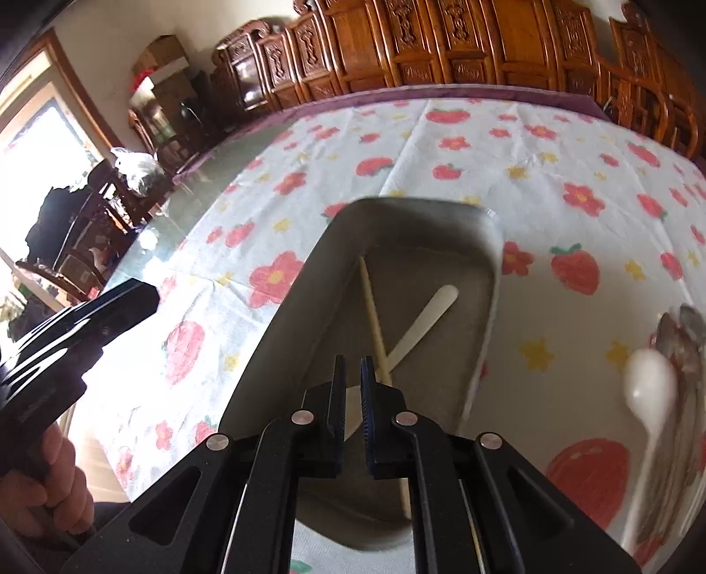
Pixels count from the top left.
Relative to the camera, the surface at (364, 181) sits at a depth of 31 cm.
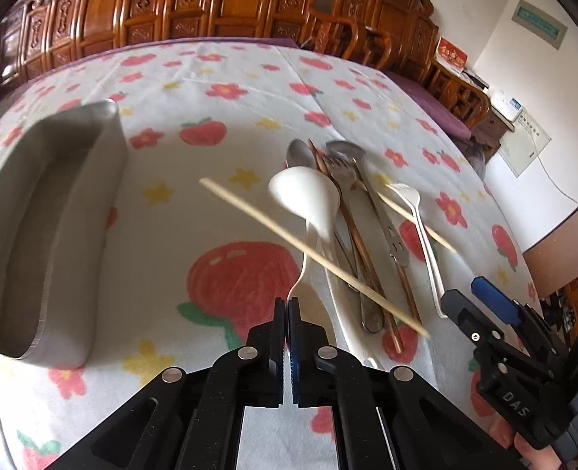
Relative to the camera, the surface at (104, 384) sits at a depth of 9 cm.
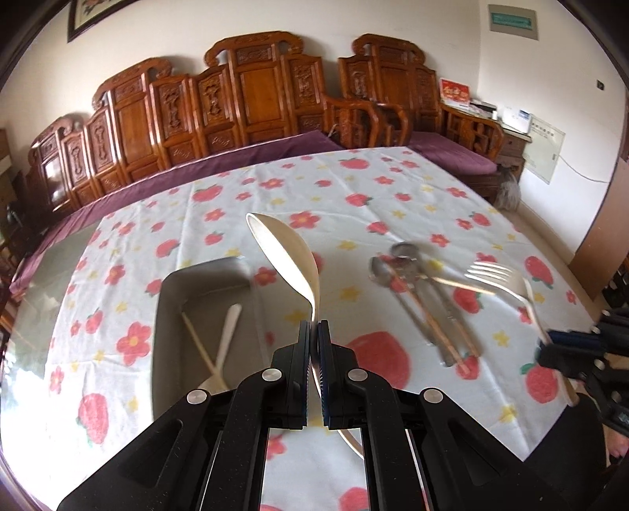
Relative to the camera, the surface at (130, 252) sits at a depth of 39 cm.
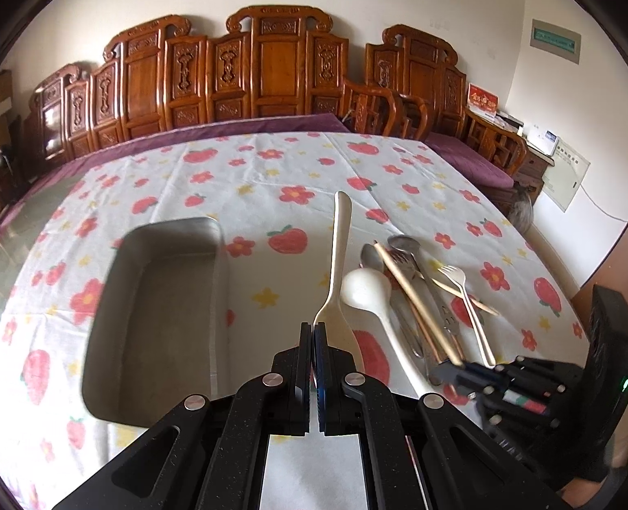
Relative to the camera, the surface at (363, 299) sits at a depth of 24 cm.
